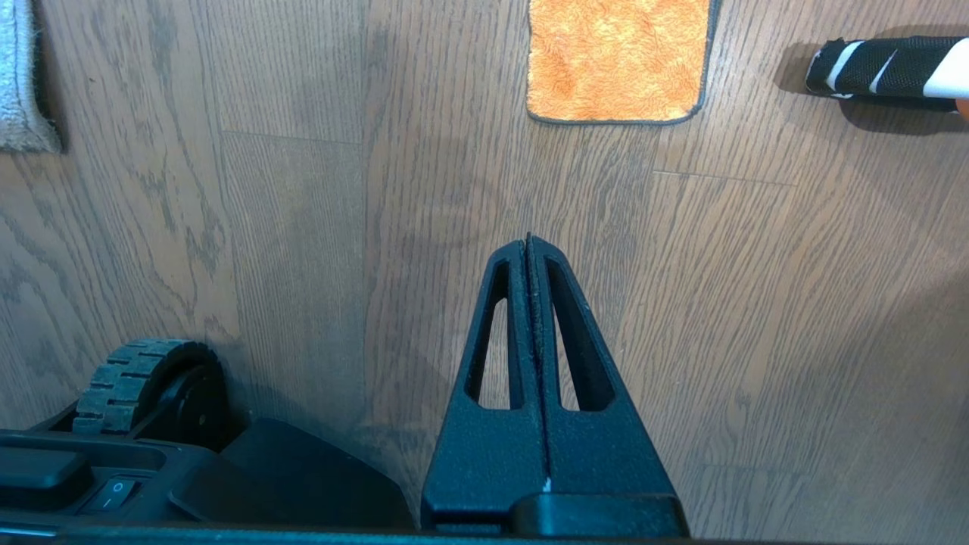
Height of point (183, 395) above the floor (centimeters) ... 7.1
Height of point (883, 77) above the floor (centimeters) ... 8.9
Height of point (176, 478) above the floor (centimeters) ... 18.9
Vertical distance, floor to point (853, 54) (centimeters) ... 6.7
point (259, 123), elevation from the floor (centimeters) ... 0.0
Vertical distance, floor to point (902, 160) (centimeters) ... 0.0
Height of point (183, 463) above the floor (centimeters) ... 17.7
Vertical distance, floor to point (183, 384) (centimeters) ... 6.8
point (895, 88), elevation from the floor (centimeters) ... 9.4
